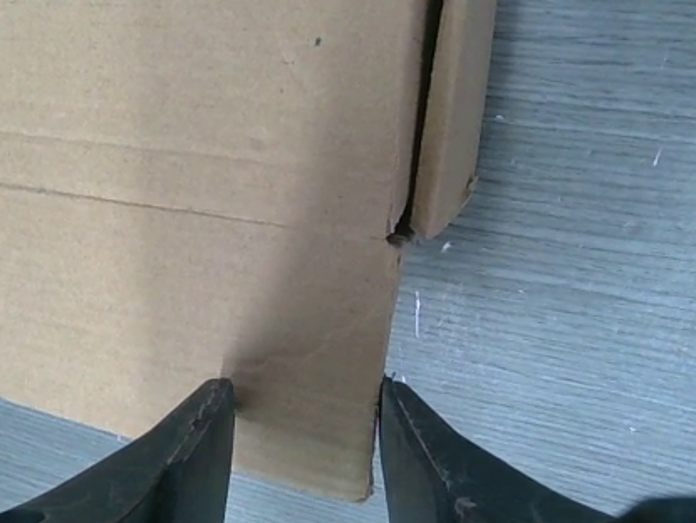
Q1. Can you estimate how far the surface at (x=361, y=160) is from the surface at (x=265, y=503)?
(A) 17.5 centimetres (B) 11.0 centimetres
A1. A

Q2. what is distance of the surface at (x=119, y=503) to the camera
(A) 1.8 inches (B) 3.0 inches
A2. B

